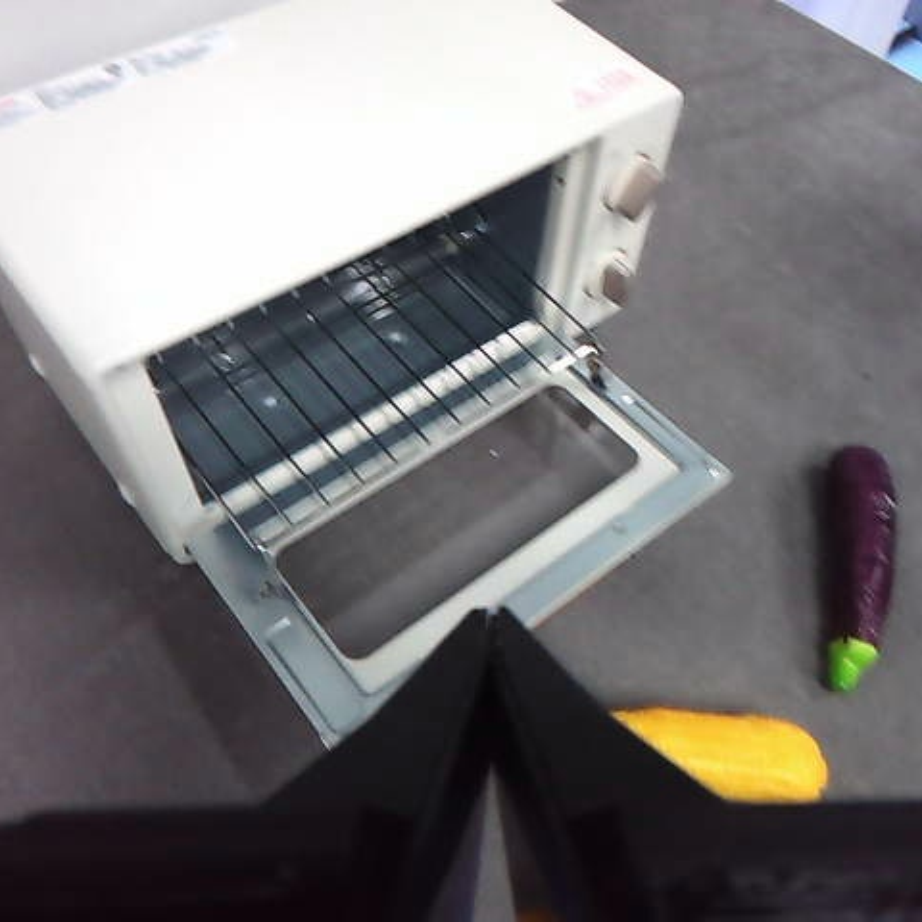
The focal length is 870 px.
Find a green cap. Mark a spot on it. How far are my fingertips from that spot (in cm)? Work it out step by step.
Where the fingertips would meet: at (495, 671), depth ≈ 12.3 cm
Green cap: at (851, 654), depth ≈ 50.3 cm
Ahead = object depth - fingertip depth = 50.3 - 12.3 = 38.0 cm
Right of the fingertips ≈ 20.7 cm
Down from the fingertips ≈ 8.1 cm
Total distance = √(ahead² + right² + down²) = √(38.0² + 20.7² + 8.1²) = 44.0 cm
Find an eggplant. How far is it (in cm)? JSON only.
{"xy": [861, 481], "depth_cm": 55.5}
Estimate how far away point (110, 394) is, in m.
0.379
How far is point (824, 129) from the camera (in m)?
0.830
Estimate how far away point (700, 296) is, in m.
0.694
